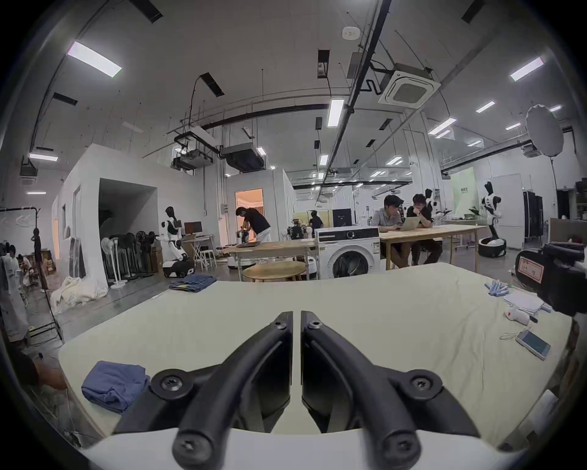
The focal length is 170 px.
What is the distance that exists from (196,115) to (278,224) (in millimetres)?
5267

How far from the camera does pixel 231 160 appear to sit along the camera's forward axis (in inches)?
204.68

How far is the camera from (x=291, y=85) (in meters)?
4.146

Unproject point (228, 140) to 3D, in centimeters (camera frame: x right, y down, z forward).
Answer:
(-253.9, -369.0, 583.9)

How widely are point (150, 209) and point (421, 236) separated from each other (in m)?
5.972

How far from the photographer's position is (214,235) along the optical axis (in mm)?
5871

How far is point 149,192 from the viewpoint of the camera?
12.598 feet

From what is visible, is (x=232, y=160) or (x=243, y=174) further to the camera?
(x=243, y=174)

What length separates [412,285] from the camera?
0.765m

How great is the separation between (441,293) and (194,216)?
649.2cm

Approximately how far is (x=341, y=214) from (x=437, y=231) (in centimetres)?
667.0

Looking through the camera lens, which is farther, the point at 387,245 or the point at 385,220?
the point at 385,220

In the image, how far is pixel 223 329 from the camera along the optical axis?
1.805ft

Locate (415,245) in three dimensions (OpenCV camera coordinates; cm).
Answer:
(173.1, 14.8, 210.4)

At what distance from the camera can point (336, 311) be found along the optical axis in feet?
2.165

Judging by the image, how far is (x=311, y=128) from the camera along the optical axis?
6.974 m

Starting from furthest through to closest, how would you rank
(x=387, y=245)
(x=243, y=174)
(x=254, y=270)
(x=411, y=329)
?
(x=243, y=174), (x=254, y=270), (x=387, y=245), (x=411, y=329)

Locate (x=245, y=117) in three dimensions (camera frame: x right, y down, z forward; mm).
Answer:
(-1198, -2922, 3597)

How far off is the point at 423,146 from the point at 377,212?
577.8cm

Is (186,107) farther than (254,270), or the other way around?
(186,107)

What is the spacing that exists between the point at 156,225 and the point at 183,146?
8.415ft

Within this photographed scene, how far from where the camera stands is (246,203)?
6.559m

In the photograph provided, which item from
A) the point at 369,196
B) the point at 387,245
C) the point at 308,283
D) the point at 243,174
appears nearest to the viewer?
the point at 308,283
